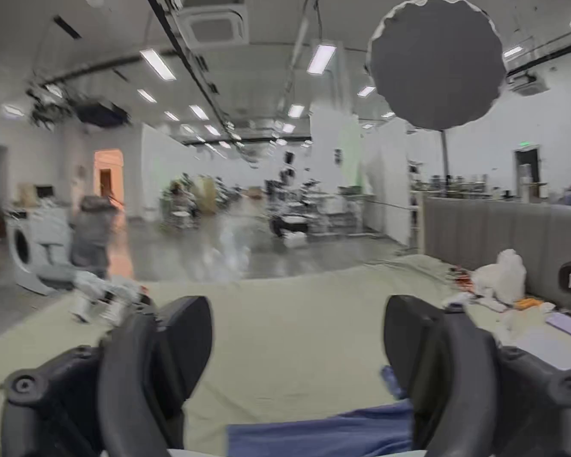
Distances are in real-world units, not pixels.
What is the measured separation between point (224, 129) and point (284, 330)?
762.8cm

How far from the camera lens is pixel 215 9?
2.171 m

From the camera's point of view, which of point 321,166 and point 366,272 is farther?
point 321,166

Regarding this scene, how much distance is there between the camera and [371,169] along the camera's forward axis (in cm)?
402.9

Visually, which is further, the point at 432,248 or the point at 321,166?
the point at 321,166

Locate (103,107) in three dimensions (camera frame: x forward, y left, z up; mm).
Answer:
(4707, 4896, 2939)

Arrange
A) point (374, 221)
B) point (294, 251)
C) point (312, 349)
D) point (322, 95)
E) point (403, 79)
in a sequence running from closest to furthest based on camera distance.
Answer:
point (312, 349), point (403, 79), point (294, 251), point (374, 221), point (322, 95)

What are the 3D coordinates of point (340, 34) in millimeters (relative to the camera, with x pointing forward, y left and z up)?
(4764, -1403, 4950)

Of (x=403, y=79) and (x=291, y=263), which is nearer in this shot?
(x=403, y=79)

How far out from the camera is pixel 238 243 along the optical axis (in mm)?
4235

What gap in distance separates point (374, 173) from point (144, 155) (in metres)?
6.047

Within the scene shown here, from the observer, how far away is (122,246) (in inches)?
160.35

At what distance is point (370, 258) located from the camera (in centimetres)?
285.1

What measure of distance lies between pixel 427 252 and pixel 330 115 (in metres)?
5.674

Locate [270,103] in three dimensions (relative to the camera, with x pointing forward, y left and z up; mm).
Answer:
(7497, 565, 4226)

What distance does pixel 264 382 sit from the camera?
0.543m

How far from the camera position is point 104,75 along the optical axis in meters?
4.877

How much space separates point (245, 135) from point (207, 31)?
486.8 cm

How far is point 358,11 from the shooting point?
3760 mm

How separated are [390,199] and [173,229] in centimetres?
489.3

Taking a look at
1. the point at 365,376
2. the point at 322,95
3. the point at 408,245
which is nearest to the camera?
the point at 365,376

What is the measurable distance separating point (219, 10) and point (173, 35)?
1445 millimetres

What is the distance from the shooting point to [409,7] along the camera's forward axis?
75.2 centimetres
